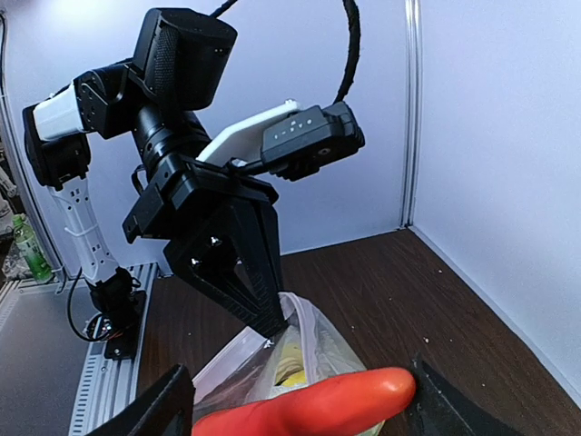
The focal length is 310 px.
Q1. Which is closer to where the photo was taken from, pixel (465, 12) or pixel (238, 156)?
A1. Pixel (238, 156).

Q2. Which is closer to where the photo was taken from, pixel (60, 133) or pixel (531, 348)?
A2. Pixel (60, 133).

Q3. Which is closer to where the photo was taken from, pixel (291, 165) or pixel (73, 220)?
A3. Pixel (291, 165).

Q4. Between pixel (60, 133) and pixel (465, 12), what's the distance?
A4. 29.4 inches.

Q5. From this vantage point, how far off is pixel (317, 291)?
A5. 25.4 inches.

